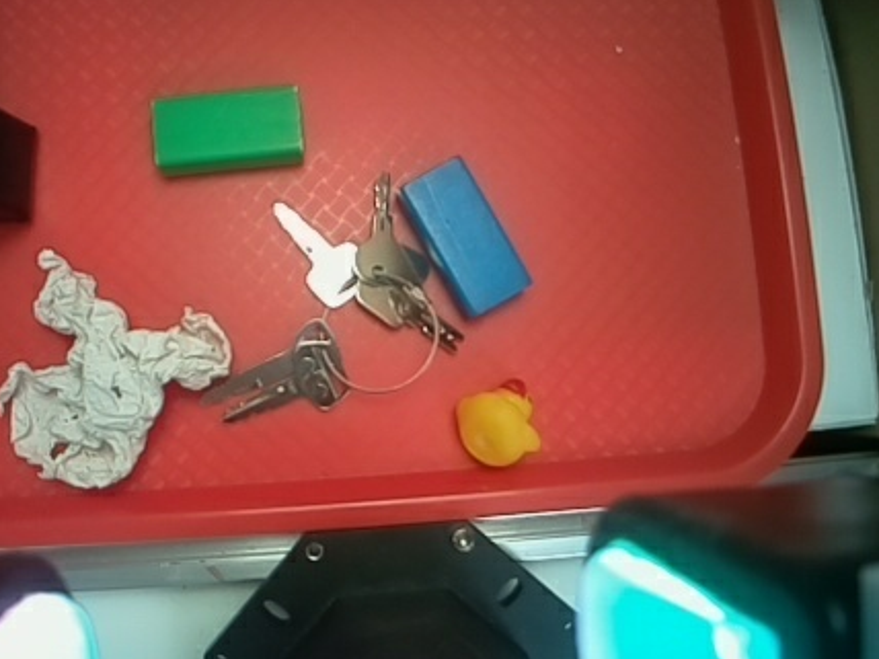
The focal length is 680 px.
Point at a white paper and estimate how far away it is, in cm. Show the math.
Position in the image: (101, 382)
Endpoints: (64, 483), (129, 325)
Apparent size = sqrt((129 - 64)**2 + (483 - 325)**2) = 171 px
Actual size ~ 7.1 cm
Distance = focal length * actual size / apparent size = 680 * 7.1 / 171 = 28.2 cm
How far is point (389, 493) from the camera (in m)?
0.28
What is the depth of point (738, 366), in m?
0.30
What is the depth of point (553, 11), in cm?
30.8
